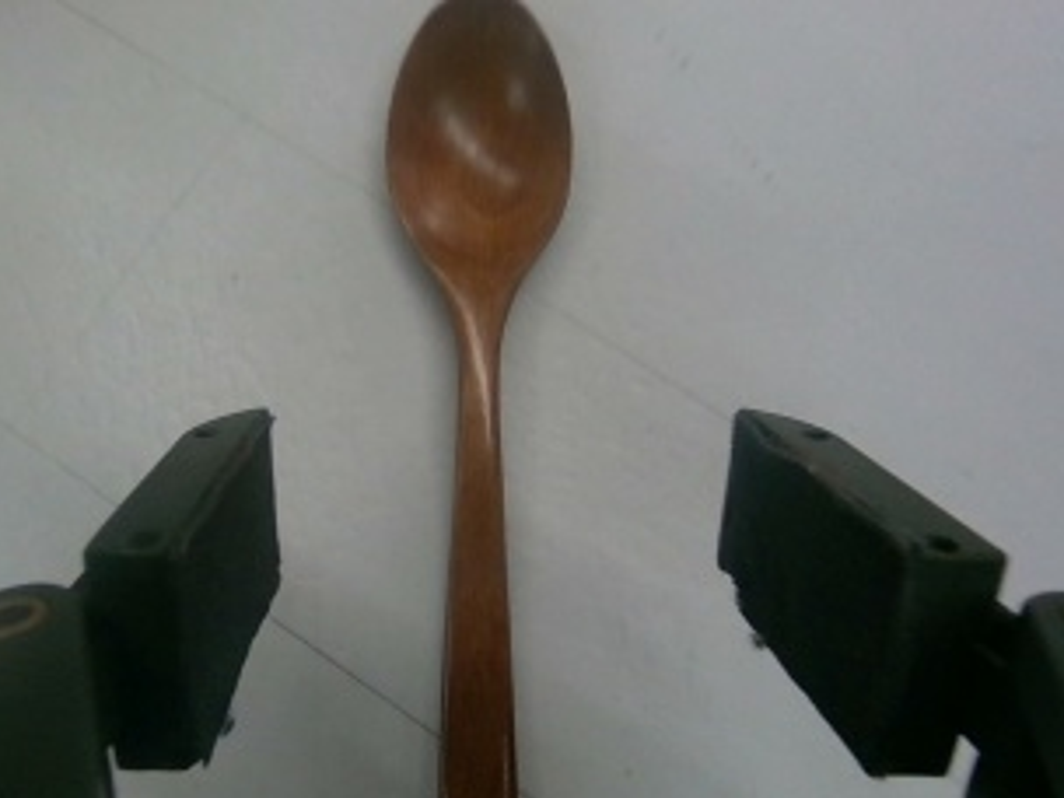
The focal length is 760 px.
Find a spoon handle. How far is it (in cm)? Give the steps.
Position in the image: (477, 761)
Edge pixels: (449, 575), (505, 575)
Apparent size = 505 - 449 = 56 px
Actual size ~ 1.2 cm
Depth = focal length * actual size / apparent size = 760 * 1.2 / 56 = 16.3 cm
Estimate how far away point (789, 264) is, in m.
0.177
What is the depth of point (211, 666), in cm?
7.5
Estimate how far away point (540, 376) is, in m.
0.175
